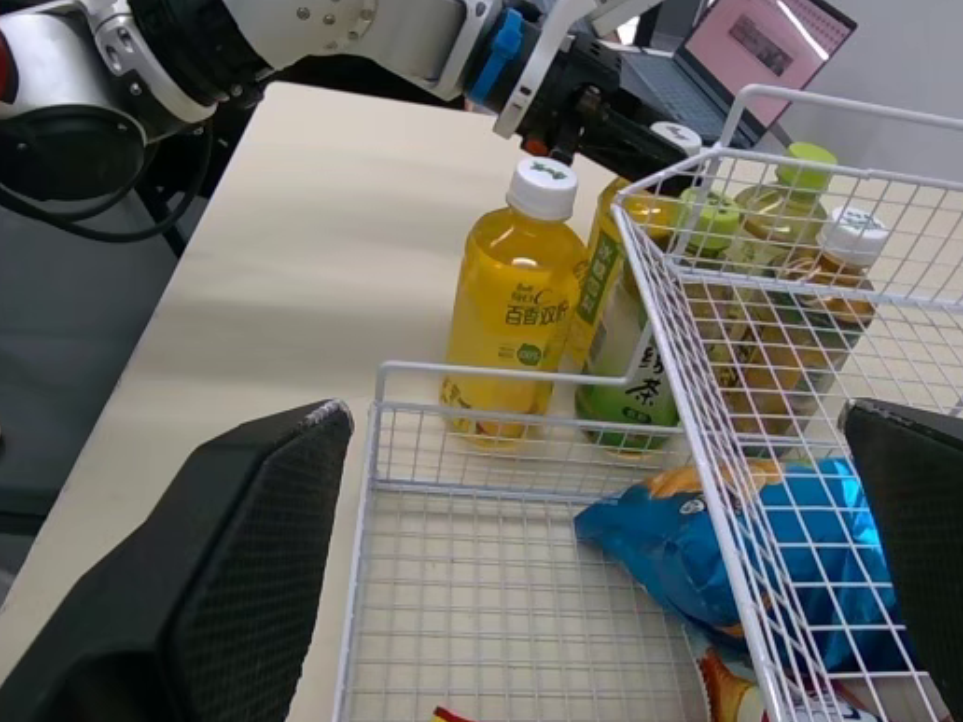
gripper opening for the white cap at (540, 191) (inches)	1.1
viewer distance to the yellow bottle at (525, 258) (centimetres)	32.4
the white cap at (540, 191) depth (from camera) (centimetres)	30.7
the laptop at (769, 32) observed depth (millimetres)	1097
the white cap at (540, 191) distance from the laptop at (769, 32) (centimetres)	95.4
